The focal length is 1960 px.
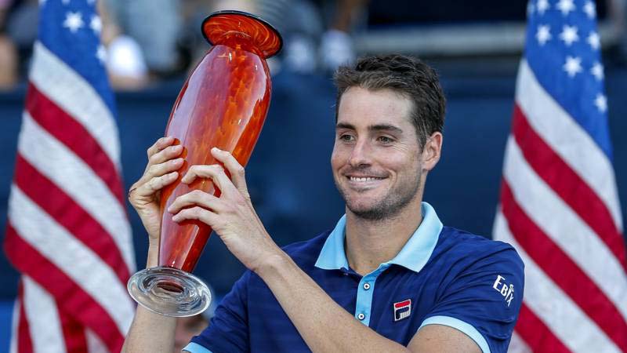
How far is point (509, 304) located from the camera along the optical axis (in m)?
4.63

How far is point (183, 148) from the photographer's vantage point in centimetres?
442

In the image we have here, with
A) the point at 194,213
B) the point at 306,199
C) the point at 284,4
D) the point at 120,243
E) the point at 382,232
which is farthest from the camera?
the point at 284,4

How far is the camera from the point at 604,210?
7969mm

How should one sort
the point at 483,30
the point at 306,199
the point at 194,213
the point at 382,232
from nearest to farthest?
the point at 194,213
the point at 382,232
the point at 306,199
the point at 483,30

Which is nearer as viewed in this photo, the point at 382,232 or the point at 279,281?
the point at 279,281

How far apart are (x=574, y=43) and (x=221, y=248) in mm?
3587

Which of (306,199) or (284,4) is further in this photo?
(284,4)

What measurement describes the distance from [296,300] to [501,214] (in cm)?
418

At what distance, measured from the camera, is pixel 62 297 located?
813 centimetres

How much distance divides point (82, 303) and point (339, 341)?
4125 millimetres

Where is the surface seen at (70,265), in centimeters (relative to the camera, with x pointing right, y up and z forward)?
(-101, -37, 818)

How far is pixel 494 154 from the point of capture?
36.6ft

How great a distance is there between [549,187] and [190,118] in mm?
3795

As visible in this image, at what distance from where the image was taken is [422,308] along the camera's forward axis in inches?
183

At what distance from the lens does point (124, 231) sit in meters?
8.26

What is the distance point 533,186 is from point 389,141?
3.39 meters

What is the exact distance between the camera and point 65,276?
8.17m

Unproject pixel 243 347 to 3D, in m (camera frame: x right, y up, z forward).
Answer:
(-0.18, -0.44, 5.10)

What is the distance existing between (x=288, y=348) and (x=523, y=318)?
3131mm

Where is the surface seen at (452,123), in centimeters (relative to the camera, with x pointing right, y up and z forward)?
(79, 30, 1118)

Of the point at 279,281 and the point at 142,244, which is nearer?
the point at 279,281

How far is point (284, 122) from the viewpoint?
36.7ft
